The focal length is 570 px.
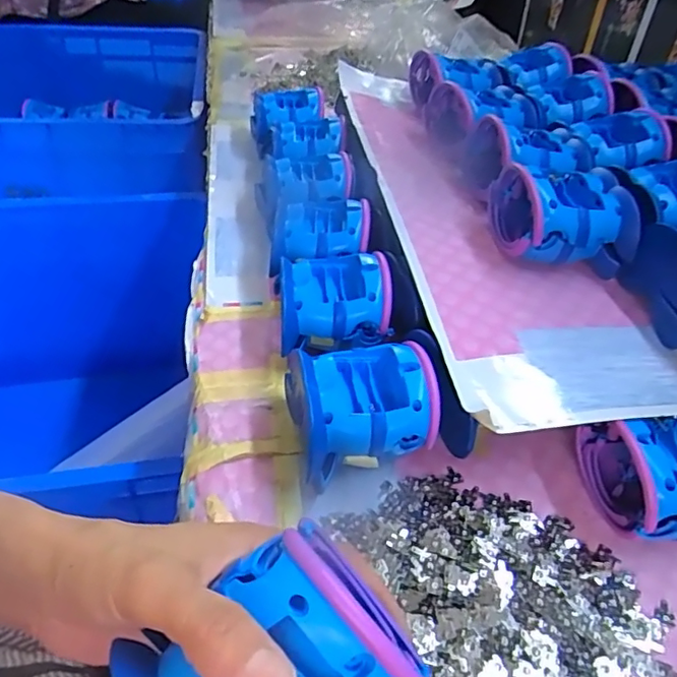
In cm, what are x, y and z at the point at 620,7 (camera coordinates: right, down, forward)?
(46.4, -54.5, 94.2)

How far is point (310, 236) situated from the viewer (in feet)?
1.646

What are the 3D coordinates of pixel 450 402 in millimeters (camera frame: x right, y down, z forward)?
(69, 39, 353)

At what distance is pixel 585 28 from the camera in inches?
44.69

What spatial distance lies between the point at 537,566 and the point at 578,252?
23.3 centimetres

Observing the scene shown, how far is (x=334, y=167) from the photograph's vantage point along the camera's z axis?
23.32 inches

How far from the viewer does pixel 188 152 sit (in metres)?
0.904

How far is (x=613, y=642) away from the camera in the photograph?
314 mm

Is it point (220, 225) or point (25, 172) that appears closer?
point (220, 225)

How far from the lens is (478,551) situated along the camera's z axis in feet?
1.112

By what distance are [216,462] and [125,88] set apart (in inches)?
48.09

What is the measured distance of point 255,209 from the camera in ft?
2.052

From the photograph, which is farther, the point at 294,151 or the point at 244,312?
the point at 294,151

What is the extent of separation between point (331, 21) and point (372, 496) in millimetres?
1142

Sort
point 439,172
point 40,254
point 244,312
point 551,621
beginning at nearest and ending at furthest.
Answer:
point 551,621
point 244,312
point 439,172
point 40,254

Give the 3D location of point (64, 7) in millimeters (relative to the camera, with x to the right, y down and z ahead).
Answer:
(-614, -741, 1282)

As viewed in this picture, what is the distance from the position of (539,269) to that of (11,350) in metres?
0.852

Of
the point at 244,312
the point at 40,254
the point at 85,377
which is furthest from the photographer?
the point at 85,377

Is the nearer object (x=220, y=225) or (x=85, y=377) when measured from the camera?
(x=220, y=225)

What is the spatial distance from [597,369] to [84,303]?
31.35 inches

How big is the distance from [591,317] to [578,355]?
4.6cm

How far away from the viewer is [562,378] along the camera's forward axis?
36.9 centimetres

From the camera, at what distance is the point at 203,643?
17.7 cm
